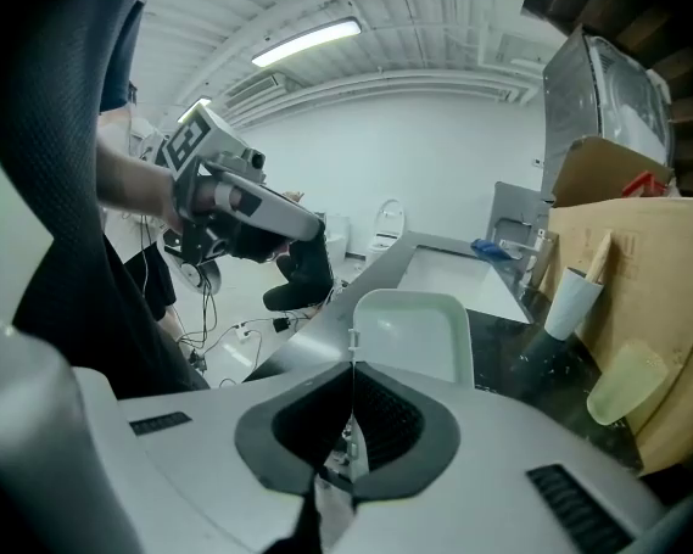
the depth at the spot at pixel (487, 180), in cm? That's 175.0 cm.
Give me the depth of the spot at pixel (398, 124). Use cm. 198.5 cm or so.
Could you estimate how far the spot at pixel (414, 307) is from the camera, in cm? 11.6 cm.
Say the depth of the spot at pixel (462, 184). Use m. 1.912 m, roughly.
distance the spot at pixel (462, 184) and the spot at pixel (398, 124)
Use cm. They're about 117.5 cm apart.
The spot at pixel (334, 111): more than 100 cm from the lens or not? yep
